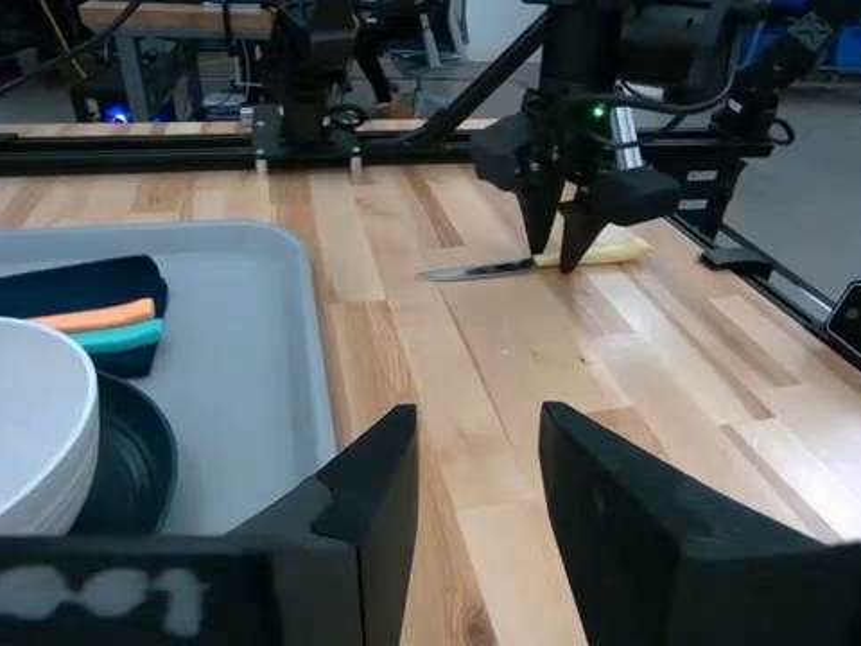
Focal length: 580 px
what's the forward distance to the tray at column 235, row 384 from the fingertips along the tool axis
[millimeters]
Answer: ~233 millimeters
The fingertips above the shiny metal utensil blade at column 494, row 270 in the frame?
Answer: no
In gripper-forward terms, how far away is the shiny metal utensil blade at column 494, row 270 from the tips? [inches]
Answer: ~15.7 inches
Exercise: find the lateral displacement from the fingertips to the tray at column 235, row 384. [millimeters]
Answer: left: 135 millimeters
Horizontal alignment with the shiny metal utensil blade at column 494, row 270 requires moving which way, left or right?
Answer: right
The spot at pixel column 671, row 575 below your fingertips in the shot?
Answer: yes
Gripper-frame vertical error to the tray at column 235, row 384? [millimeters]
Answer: down: 102 millimeters
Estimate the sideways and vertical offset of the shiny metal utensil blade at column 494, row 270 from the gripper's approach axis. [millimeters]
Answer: right: 41 millimeters and down: 70 millimeters
